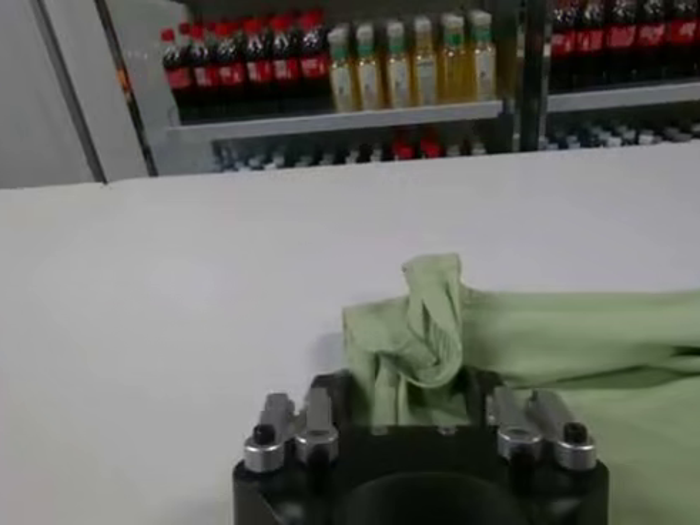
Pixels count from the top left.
In camera coordinates, the point at <86, 171> has a depth of 2015mm.
By my estimate, the point at <244, 254> is 403mm from the camera.
The point at <439, 140> and the point at <459, 93> differ in depth, and the closer of them is the point at <459, 93>.
Of the point at <531, 211> and the point at <610, 43>, the one with the larger depth is the point at <610, 43>.
Measured in 3D, the distance from the point at <610, 43> to the point at <244, 254> is 1129mm.
The distance from the camera to the point at <636, 164> is 470mm.
The estimated distance from the point at <531, 211> to the point at <459, 93> is 880mm.
